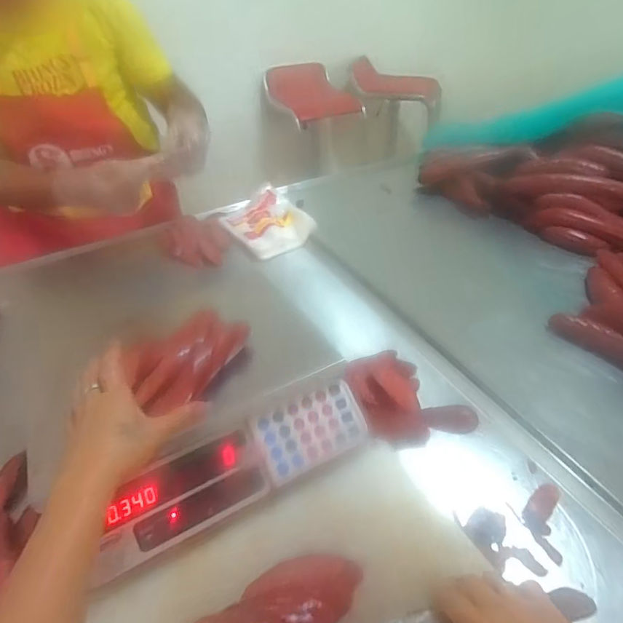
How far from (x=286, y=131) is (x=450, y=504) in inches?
87.51

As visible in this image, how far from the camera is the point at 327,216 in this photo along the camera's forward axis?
1.273m

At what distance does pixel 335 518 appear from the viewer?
0.482 metres

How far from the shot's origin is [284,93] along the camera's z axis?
231.5cm

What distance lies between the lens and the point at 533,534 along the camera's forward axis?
49.3 cm

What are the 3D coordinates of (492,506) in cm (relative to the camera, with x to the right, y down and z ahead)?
(20.9, 22.6, 51.9)

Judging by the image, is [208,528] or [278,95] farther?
[278,95]

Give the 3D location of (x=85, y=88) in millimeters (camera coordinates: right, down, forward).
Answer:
(-548, -541, 1089)

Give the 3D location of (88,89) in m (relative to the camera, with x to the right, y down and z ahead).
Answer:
(-0.540, -0.539, 1.089)

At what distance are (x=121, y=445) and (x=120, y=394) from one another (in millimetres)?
53

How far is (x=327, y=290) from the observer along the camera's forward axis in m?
0.855

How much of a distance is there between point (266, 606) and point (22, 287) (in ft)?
2.687

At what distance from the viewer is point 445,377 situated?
2.215ft

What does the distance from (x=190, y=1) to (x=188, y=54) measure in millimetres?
223

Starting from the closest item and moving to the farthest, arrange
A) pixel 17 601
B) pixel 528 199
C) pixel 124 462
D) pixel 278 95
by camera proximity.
pixel 17 601 → pixel 124 462 → pixel 528 199 → pixel 278 95

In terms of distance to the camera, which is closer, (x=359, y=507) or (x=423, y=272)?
(x=359, y=507)

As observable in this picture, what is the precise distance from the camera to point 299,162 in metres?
2.428

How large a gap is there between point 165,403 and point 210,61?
7.374 ft

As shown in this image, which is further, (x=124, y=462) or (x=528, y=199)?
(x=528, y=199)

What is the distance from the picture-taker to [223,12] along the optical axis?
6.943ft

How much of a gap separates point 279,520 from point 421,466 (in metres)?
0.188

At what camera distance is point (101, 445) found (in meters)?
0.379

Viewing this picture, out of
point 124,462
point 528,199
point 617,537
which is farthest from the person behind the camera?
point 528,199
